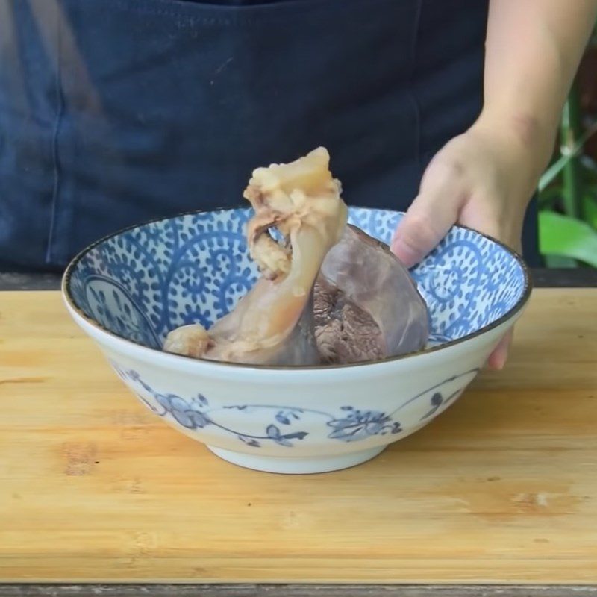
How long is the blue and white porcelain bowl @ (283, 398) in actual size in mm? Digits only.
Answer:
218
